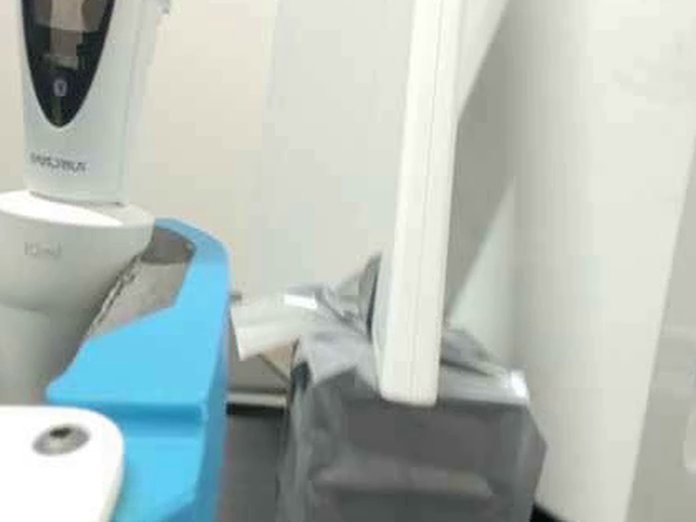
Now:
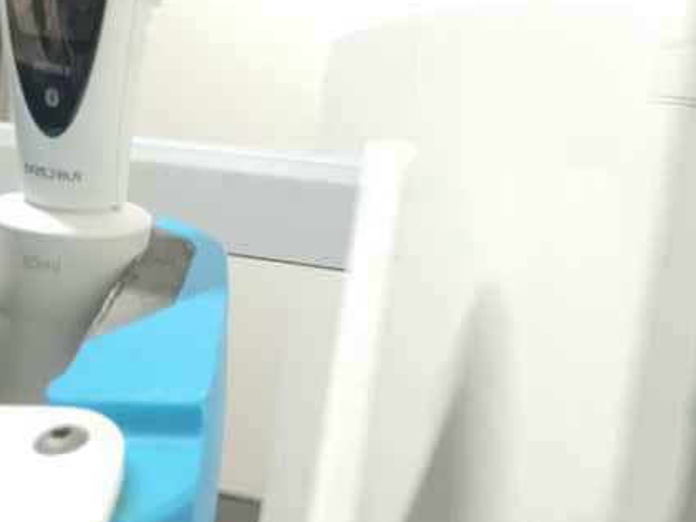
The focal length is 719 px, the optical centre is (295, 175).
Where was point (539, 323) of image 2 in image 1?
out of view
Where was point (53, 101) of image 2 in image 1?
moved
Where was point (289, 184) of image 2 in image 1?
out of view
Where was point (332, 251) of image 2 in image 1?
out of view
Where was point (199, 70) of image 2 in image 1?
out of view
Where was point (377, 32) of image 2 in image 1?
out of view
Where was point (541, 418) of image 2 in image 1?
out of view
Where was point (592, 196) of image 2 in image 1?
out of view
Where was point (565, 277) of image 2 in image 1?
out of view
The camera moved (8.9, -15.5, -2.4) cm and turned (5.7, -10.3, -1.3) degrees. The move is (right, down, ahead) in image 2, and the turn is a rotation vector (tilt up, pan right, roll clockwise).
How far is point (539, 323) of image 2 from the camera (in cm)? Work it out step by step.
In image 1: out of view, so can't triangulate
Depth ≈ 31.7 cm
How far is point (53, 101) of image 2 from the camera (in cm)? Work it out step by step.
In image 1: it moved, so can't triangulate
Depth ≈ 11.2 cm
